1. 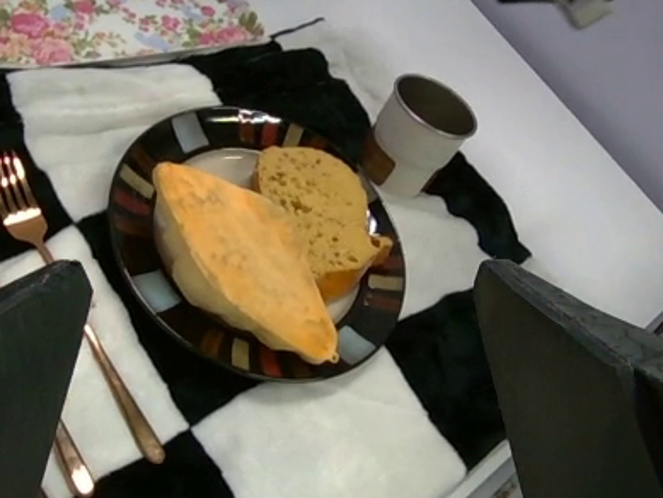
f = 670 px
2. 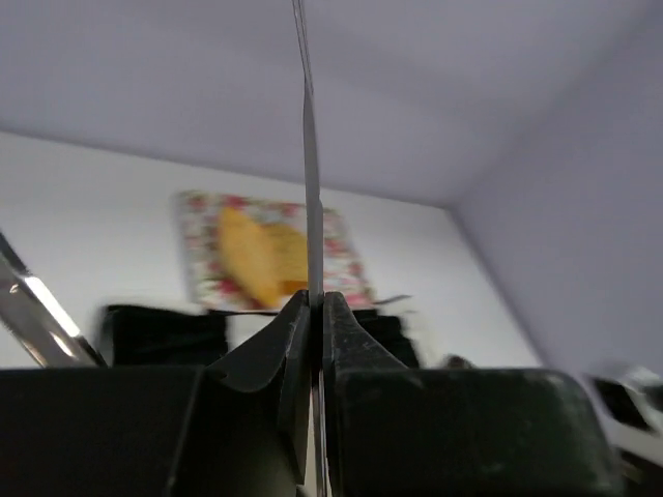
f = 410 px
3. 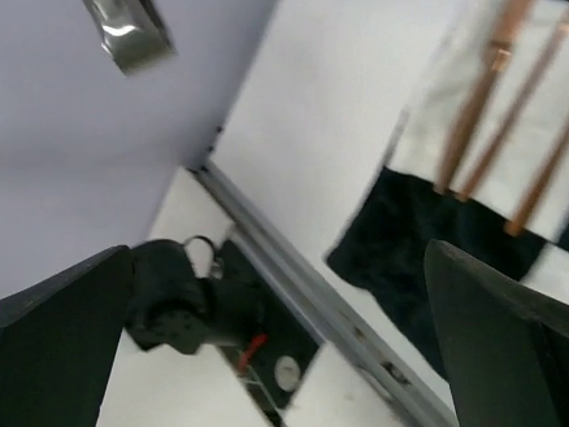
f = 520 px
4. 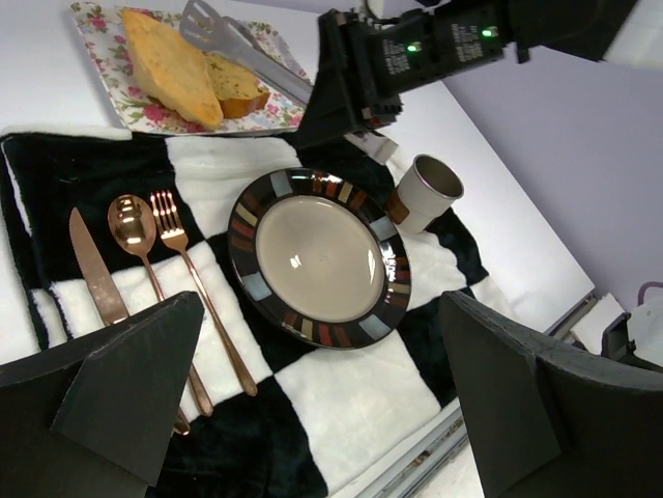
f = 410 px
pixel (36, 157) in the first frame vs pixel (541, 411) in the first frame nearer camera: pixel (541, 411) in the first frame
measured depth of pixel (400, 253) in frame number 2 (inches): 31.8
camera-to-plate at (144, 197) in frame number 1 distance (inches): 17.2
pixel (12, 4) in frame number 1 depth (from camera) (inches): 19.8
